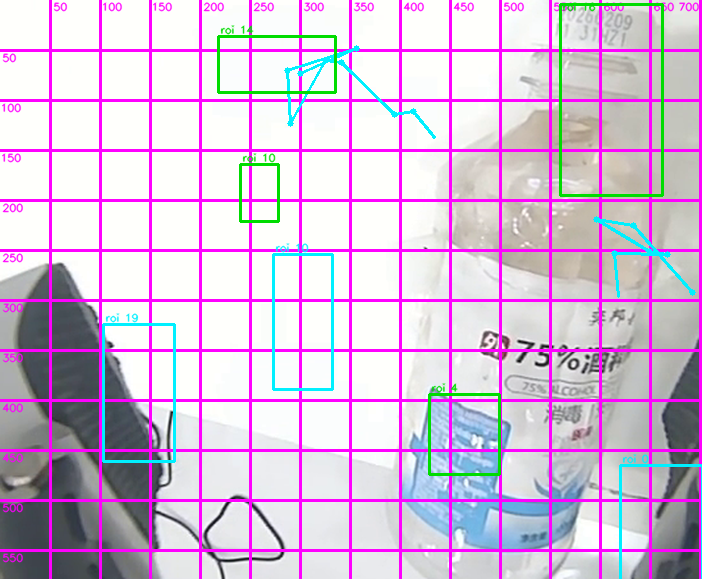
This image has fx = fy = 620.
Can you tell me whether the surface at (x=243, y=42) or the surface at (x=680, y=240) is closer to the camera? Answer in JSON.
{"answer": "surface at (x=680, y=240)"}

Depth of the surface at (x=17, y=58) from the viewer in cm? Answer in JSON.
{"answer_cm": 26}

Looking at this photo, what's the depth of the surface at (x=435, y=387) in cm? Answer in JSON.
{"answer_cm": 18}

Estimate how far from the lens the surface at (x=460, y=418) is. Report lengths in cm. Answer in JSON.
{"answer_cm": 17}

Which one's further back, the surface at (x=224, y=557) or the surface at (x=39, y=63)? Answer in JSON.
{"answer": "surface at (x=224, y=557)"}

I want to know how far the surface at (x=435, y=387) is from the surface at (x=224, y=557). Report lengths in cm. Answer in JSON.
{"answer_cm": 123}

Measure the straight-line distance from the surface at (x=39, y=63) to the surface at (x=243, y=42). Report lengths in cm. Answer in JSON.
{"answer_cm": 10}

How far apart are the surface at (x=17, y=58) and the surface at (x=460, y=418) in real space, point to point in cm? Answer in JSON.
{"answer_cm": 23}

